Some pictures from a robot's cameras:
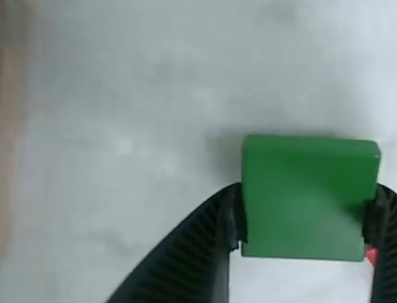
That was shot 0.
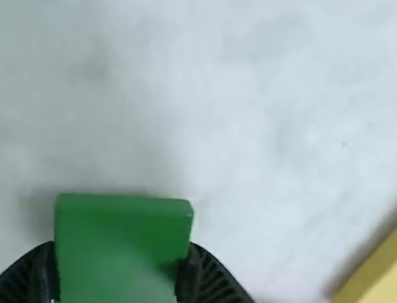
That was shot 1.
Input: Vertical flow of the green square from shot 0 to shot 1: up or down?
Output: down
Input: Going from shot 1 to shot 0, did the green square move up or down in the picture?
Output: up
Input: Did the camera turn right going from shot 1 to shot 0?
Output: no
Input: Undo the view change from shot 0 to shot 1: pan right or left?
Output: left
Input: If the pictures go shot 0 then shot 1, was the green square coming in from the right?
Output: yes
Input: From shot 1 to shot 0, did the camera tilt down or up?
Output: down
